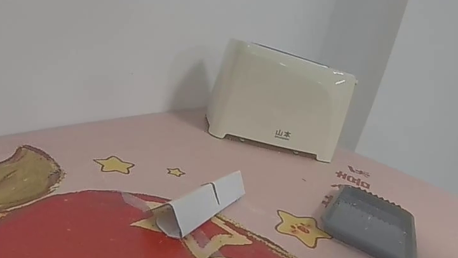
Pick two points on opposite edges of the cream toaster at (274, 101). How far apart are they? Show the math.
Physical size ≈ 22.9 cm
Edge pixels: (215, 83), (343, 124)
Size in pixels = √((343 - 215)² + (124 - 83)²) = 134 px
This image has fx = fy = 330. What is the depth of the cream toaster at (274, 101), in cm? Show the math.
Depth = focal length · physical size / size in pixels = 330 · 22.9 / 134 = 56.4 cm
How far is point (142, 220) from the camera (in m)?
0.26
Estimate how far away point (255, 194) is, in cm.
37.1
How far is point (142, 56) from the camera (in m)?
0.48
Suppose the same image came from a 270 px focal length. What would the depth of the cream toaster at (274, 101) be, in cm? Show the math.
Depth = focal length · physical size / size in pixels = 270 · 22.9 / 134 = 46.1 cm
